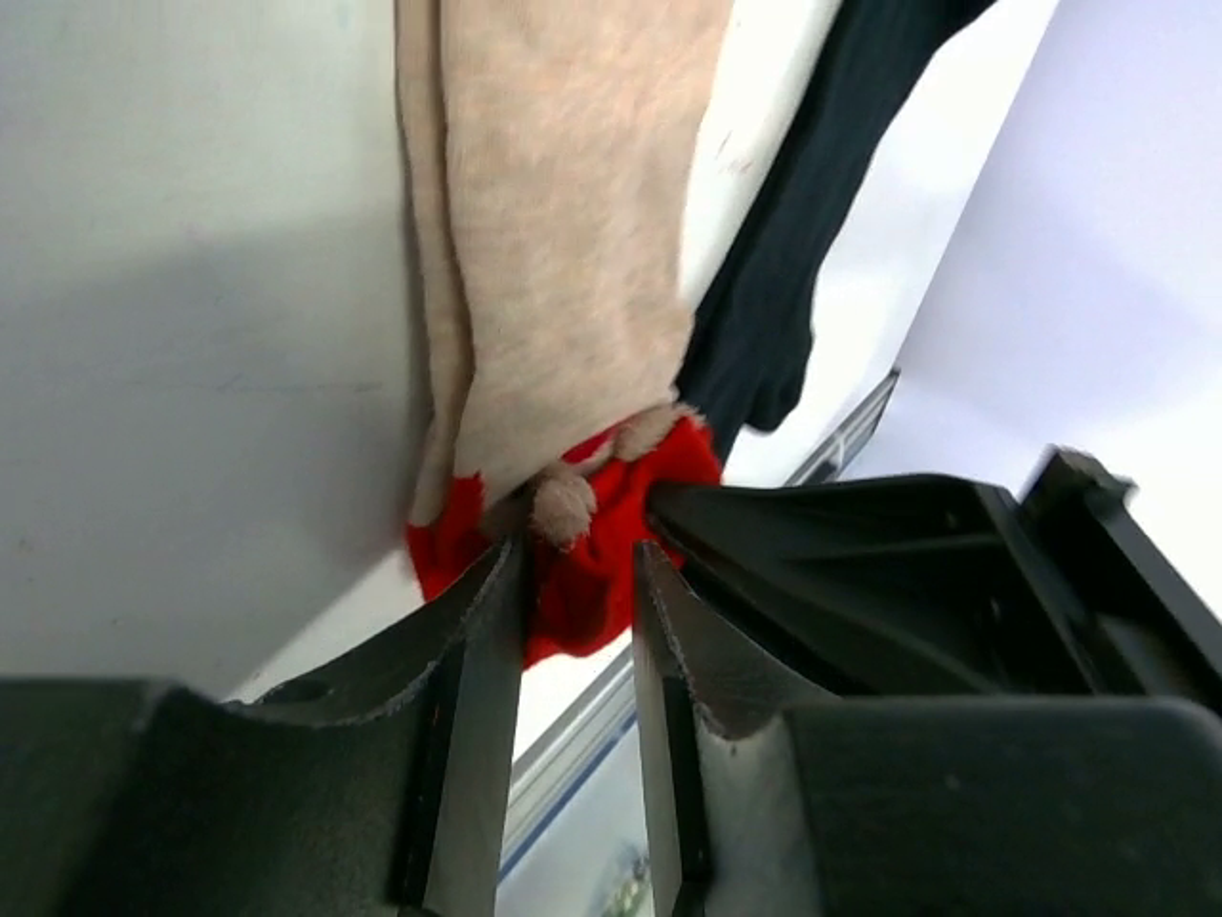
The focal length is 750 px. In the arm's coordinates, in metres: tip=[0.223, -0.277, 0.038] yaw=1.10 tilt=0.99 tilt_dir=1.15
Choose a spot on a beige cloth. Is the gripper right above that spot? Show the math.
Beige cloth: pixel (562, 106)
Where the gripper would land: (547, 534)
Gap right in the picture: about 0.029 m
Gap up in the picture: about 0.073 m
Picture right, in the arm's axes = (cos(yaw), sin(yaw)) = (cos(1.10), sin(1.10)) = (0.454, 0.891)
Picture up, in the arm's axes = (-sin(yaw), cos(yaw)) = (-0.891, 0.454)
Move = gap right * picture right + gap up * picture up = 0.029 * (0.454, 0.891) + 0.073 * (-0.891, 0.454) = (-0.052, 0.059) m
New position = tip + move = (0.223, -0.277) + (-0.052, 0.059) = (0.171, -0.218) m
Distance to move = sqrt((-0.052)^2 + 0.059^2) = 0.079 m
Lined up (within 0.02 m)? 0.079 >= 0.02, so no
